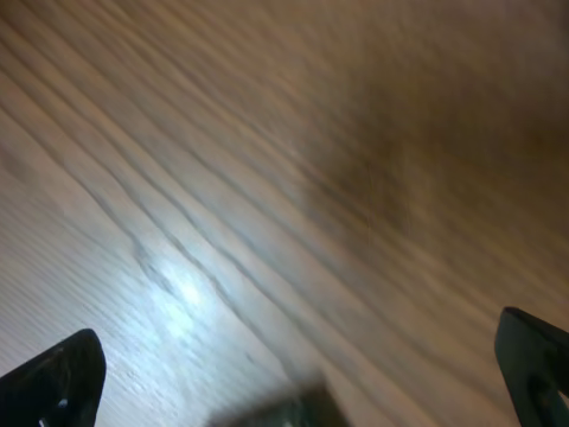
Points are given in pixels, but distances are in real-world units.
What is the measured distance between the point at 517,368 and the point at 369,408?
0.375 feet

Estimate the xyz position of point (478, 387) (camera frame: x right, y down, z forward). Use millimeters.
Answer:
(88, 79, 173)

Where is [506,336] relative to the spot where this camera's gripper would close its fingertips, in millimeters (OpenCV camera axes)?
(51, -6, -7)

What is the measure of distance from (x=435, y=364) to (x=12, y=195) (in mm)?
223

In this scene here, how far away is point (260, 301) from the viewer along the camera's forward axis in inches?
7.21

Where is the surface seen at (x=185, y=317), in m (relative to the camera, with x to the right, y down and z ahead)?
(-0.049, 0.051, 0.190)

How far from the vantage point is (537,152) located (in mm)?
157

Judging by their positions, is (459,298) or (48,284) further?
(48,284)

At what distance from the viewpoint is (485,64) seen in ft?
0.51

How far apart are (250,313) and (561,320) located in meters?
0.14

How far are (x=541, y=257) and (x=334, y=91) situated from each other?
11.3 centimetres

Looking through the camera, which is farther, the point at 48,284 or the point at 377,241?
the point at 48,284

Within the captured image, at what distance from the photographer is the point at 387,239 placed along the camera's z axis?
6.71 inches

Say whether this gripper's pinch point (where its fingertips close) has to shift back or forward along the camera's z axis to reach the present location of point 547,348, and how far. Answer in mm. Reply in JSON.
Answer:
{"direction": "back", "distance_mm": 21}

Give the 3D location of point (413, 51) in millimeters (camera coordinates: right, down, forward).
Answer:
(54, -67, 159)

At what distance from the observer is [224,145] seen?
0.18 metres

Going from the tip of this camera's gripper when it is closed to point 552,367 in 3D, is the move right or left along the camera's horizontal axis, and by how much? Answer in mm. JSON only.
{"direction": "right", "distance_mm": 51}

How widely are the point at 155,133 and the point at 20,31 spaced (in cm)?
8.2

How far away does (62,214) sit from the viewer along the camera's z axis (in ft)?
0.63

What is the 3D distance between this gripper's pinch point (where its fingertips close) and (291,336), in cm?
9.1

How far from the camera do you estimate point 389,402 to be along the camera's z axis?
0.18 metres

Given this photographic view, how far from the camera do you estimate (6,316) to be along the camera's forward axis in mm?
205

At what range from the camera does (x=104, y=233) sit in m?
0.19

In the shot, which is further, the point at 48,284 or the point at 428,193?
the point at 48,284
